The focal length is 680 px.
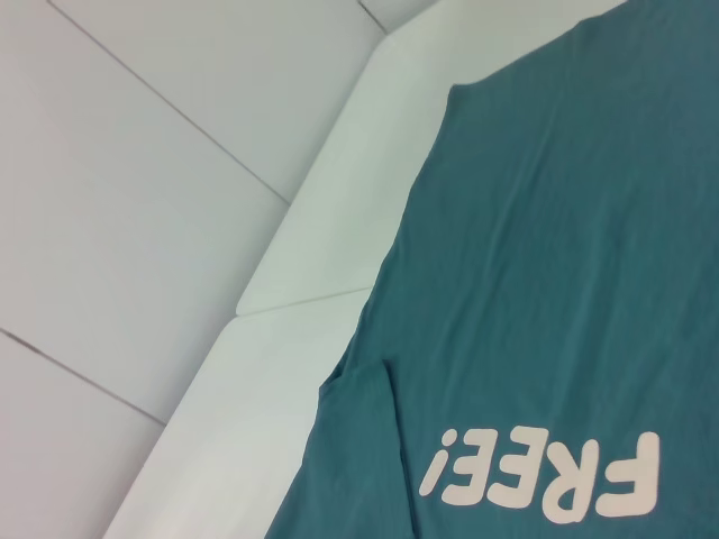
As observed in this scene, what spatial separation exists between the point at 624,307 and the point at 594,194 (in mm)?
122

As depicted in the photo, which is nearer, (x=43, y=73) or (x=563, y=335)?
(x=563, y=335)

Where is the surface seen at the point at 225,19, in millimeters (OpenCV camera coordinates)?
(-212, -382, 1034)

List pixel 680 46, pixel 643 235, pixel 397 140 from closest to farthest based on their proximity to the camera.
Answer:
pixel 643 235 < pixel 680 46 < pixel 397 140

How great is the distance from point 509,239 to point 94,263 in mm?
583

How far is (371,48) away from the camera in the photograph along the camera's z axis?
118.7cm

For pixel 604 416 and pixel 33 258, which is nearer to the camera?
pixel 604 416

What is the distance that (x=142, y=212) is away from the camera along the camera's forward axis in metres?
0.948

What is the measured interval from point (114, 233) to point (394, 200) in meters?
0.397

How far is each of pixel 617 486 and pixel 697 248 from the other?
0.158m

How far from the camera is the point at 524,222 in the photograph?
0.578 meters

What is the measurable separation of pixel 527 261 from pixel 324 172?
555 mm

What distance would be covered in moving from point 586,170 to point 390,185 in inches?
12.30

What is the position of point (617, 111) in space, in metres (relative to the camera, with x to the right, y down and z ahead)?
(0.210, -0.135, 0.573)

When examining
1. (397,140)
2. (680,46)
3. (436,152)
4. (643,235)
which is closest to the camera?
(643,235)

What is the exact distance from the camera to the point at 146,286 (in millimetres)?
944

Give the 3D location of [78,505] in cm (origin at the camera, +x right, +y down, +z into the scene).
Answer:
(-36.7, 29.7, 87.5)

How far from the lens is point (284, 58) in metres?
1.091

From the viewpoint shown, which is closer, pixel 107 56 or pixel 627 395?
pixel 627 395

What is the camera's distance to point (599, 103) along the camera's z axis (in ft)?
1.970

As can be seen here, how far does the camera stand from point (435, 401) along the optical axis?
1.723 feet

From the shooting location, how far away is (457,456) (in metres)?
0.474

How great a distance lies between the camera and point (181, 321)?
0.968 metres
